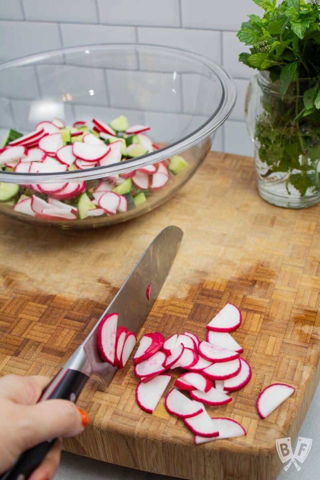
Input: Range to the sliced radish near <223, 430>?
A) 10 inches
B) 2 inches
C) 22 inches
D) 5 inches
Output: C)
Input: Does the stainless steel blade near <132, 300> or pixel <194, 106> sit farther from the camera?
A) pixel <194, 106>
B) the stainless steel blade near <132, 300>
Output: A)
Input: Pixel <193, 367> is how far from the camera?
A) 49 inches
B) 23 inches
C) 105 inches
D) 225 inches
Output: B)
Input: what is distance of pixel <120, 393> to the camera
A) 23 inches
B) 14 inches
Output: A)
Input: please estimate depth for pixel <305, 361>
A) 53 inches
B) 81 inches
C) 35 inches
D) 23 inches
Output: D)
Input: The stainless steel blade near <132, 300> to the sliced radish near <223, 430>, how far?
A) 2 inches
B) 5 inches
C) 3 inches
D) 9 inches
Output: B)
